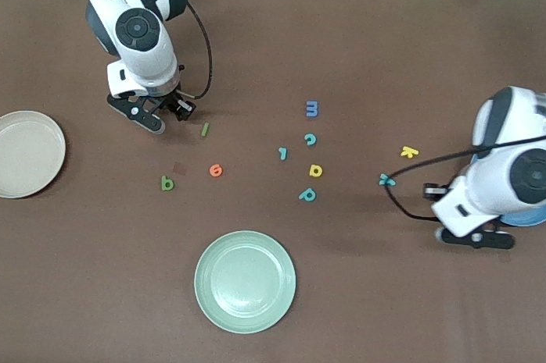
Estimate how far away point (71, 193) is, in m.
1.091
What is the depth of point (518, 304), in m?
1.015
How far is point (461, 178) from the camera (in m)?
0.784
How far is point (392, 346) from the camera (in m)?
0.992
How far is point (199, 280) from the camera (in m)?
1.019
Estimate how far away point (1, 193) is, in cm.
108.4
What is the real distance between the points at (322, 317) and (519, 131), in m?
0.535
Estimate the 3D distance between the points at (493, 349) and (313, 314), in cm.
35.1
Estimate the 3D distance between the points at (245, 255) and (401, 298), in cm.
32.5
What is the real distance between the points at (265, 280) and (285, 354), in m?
0.145
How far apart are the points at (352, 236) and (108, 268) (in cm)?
50.6
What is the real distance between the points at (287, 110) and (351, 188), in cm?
22.8
